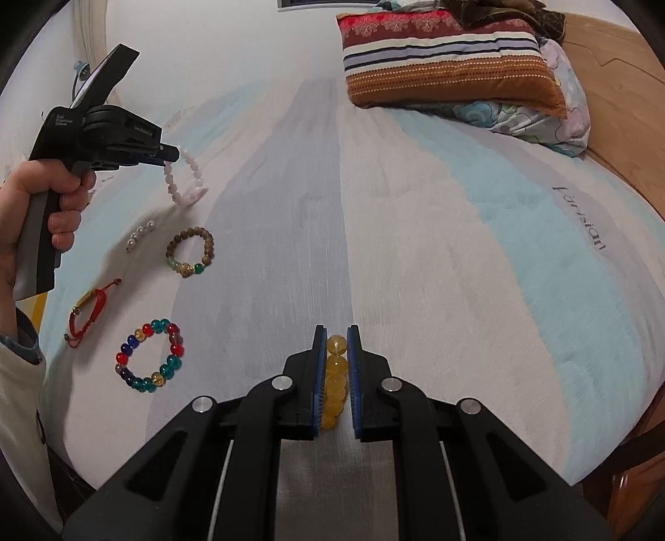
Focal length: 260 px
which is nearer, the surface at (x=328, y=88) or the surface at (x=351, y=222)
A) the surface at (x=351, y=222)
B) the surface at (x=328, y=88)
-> A) the surface at (x=351, y=222)
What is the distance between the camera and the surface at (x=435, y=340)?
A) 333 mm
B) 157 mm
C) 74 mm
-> B) 157 mm
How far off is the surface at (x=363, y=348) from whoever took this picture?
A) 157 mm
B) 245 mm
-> A) 157 mm
